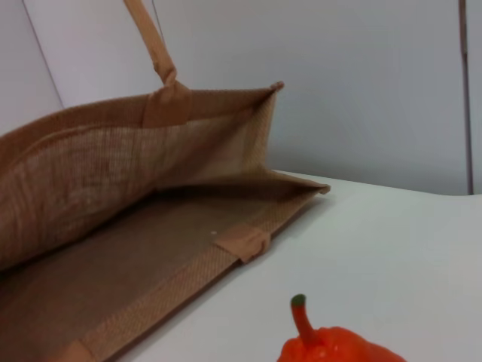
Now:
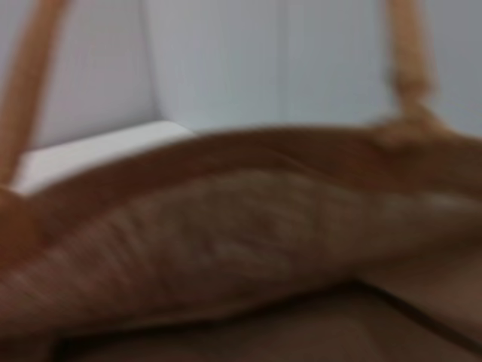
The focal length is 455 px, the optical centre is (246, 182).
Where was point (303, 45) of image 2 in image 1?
[178, 31]
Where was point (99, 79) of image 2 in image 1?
[7, 109]
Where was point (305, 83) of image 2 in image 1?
[187, 63]
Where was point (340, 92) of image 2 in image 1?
[214, 62]
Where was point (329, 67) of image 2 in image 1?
[201, 43]
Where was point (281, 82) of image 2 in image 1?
hidden
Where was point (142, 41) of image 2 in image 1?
[42, 68]
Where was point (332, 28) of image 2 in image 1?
[195, 10]
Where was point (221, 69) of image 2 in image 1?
[118, 72]
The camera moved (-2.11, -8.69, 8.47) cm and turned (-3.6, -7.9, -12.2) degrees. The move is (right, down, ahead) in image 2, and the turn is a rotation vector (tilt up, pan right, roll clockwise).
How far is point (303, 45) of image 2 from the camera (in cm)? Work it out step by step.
In image 1: (178, 31)
Lens distortion: small
Without the rotation = (178, 31) rotated by (3.6, 7.9, 12.2) degrees = (277, -5)
Disparity in y = -5 - 45 = -50 px
Pixels from centre = -5 - 182 = -187 px
Depth = (focal length × move down - pixels from centre × move ahead) / disparity = (455 × (-8.69) - (-187) × 8.47) / (-50) = (-3953.95 - (-1583.89)) / (-50) = -2370.06 / (-50) = 47.4 cm
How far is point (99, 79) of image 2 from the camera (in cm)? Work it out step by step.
In image 1: (7, 109)
Lens distortion: small
Without the rotation = (7, 109) rotated by (3.6, 7.9, 12.2) degrees = (101, 44)
Disparity in y = 44 - 79 = -35 px
Pixels from centre = 44 - 182 = -138 px
Depth = (focal length × move down - pixels from centre × move ahead) / disparity = (455 × (-8.69) - (-138) × 8.47) / (-35) = (-3953.95 - (-1168.86)) / (-35) = -2785.09 / (-35) = 79.6 cm
